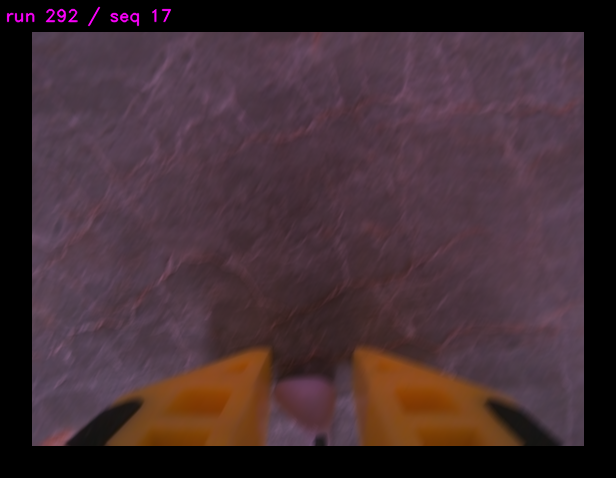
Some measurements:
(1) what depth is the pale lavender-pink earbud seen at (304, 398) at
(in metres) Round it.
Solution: 0.09 m or so.
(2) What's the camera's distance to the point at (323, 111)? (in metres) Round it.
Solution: Roughly 0.07 m from the viewpoint.
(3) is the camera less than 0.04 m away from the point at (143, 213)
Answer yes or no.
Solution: no
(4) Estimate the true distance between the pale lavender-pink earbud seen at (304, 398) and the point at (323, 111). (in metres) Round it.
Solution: Close to 0.07 m.
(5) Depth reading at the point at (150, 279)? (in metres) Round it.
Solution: Somewhere near 0.09 m.
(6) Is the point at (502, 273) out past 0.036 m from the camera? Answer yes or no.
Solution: yes
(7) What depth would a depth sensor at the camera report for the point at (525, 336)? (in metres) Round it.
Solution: It's about 0.09 m away.
